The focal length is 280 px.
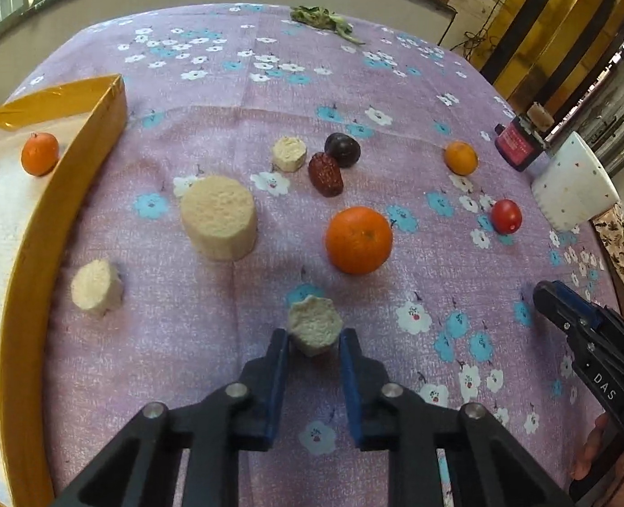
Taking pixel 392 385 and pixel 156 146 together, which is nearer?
pixel 392 385

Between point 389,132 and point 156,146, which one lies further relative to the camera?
point 389,132

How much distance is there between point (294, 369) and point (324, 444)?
0.041 metres

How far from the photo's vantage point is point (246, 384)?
0.271 feet

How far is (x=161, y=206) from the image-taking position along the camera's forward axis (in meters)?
0.145

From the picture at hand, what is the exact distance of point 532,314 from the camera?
17.5cm

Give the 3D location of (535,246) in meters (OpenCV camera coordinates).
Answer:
(0.229, -0.010, 0.216)

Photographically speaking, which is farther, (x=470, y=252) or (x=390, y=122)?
(x=390, y=122)

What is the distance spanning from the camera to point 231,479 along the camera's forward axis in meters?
0.046

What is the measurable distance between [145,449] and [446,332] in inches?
6.24

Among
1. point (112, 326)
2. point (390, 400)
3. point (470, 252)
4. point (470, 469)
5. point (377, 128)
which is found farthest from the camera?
point (377, 128)

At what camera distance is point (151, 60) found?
8.73 inches

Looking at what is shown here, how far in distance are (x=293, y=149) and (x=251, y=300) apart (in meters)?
0.097

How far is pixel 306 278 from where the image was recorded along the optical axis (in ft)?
0.478

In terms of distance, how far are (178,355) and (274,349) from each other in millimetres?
50

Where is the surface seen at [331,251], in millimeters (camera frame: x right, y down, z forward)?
(10, -1, 140)

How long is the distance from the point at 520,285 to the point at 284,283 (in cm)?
19.6

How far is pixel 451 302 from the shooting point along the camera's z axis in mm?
160

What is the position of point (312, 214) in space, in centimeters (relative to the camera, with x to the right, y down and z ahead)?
(0.0, -2.3, 16.4)

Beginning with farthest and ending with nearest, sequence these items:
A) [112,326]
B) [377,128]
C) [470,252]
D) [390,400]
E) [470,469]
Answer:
[377,128], [470,252], [112,326], [390,400], [470,469]

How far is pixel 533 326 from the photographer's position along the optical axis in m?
0.170

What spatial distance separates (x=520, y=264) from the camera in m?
0.196

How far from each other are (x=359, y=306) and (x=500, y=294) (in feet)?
0.403
